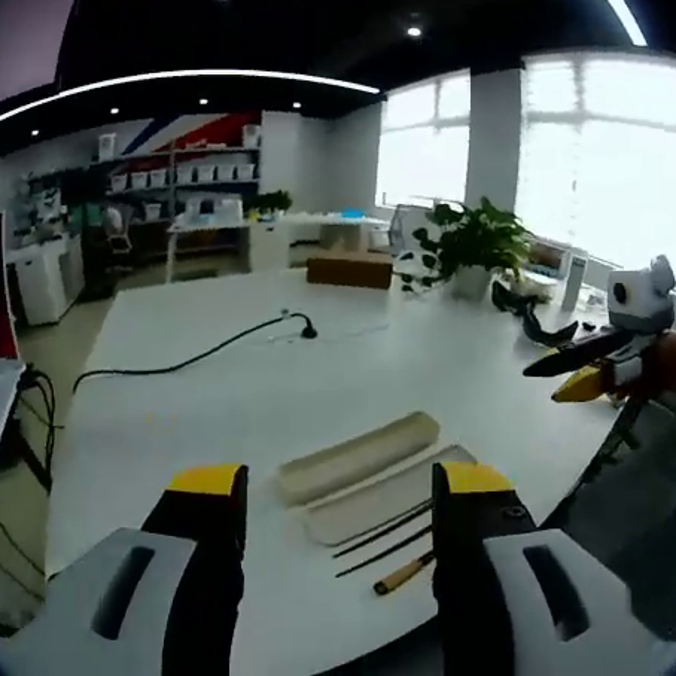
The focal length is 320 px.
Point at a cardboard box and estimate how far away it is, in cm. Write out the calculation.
Pixel: (365, 270)
Endpoints: (307, 265), (391, 272)
Span in the image = sqrt((391 - 307)**2 + (272 - 265)**2) = 84 px
Actual span ~ 30.0 cm
Distance = focal length * actual span / span in the image = 320 * 30.0 / 84 = 114.3 cm
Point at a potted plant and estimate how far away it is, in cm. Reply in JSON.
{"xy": [480, 243], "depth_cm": 97.4}
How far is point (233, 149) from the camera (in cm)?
489.1
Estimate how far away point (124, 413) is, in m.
0.417
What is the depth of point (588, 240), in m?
1.864
